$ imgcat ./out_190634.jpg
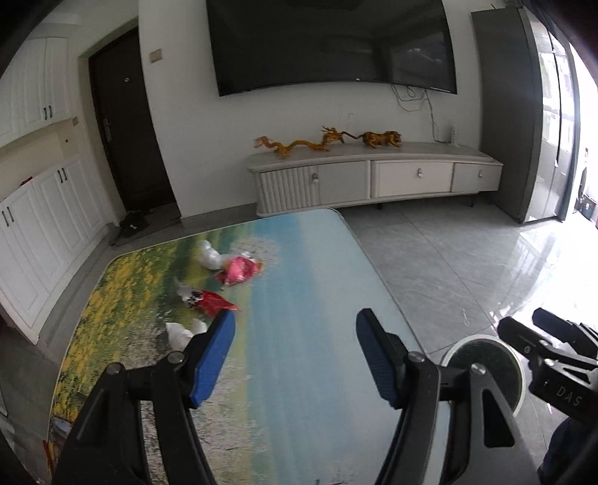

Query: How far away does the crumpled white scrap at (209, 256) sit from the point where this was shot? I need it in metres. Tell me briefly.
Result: Maybe 0.359 meters.
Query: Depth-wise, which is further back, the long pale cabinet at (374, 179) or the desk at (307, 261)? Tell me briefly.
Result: I'd go with the long pale cabinet.
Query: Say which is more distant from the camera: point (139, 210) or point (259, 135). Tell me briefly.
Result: Point (139, 210) sits farther back.
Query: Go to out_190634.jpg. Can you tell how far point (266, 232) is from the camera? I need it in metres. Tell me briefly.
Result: It's about 0.444 meters away.
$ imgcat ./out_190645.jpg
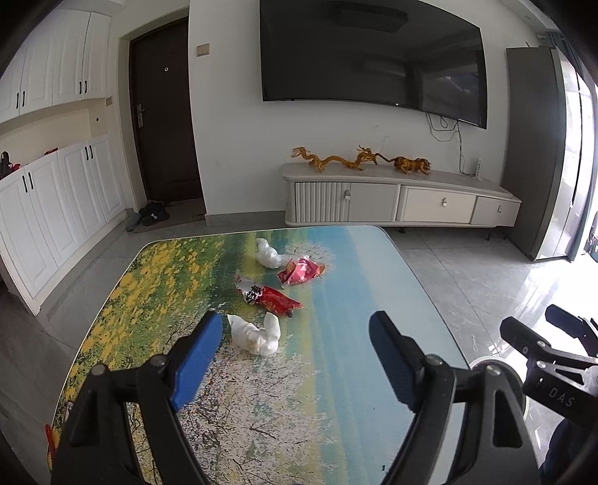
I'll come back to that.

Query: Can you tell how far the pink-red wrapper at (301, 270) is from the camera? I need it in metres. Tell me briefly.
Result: Around 0.351 meters.
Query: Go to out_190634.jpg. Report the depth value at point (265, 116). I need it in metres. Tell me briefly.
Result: The depth is 1.139 meters.
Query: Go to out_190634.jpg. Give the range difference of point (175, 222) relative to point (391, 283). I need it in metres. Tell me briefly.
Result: Point (175, 222) is 0.748 meters farther back.
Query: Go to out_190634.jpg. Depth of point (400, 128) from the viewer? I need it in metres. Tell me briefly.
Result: Estimated at 1.252 meters.
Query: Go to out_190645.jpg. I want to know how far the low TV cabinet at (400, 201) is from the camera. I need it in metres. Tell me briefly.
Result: About 1.185 meters from the camera.
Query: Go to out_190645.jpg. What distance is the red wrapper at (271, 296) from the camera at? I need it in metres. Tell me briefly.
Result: Somewhere near 0.312 meters.
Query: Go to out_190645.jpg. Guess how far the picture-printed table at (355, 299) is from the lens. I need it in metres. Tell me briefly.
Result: Maybe 0.329 meters.
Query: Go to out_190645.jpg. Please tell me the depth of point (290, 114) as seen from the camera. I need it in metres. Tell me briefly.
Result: 1.168 meters, roughly.
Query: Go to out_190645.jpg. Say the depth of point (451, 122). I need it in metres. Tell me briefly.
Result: Somewhere near 1.127 meters.
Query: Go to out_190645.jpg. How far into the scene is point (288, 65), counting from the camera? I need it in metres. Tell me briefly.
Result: 0.953 meters or so.
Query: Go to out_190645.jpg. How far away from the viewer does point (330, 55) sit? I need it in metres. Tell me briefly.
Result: I'd estimate 0.918 meters.
